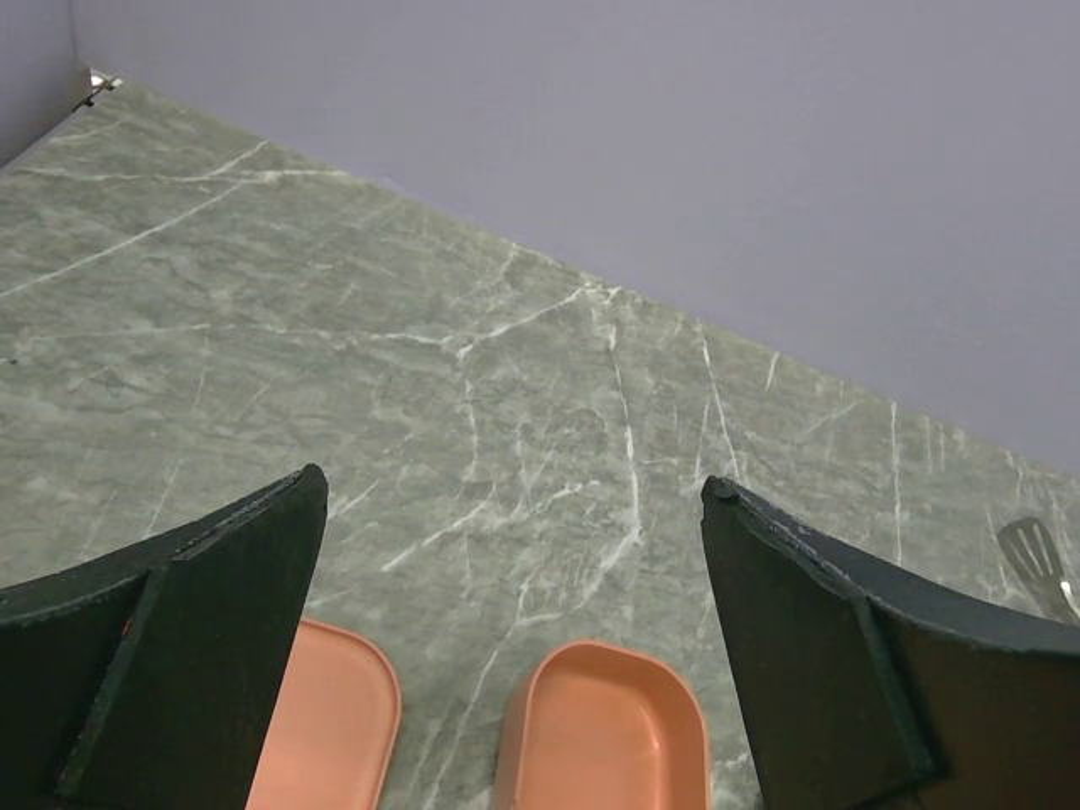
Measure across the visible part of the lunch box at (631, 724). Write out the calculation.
Actual size ≈ 10.9 cm
Edges: (502, 724), (704, 724)
Size in the image = 704 - 502 = 202 px
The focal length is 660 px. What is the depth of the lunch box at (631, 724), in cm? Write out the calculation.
Depth = focal length × actual size / size in the image = 660 × 10.9 / 202 = 35.6 cm
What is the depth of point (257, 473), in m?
0.378
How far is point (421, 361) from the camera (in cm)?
47.5
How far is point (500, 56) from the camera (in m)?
0.491
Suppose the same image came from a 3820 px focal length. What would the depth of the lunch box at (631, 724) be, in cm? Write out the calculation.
Depth = focal length × actual size / size in the image = 3820 × 10.9 / 202 = 206.1 cm
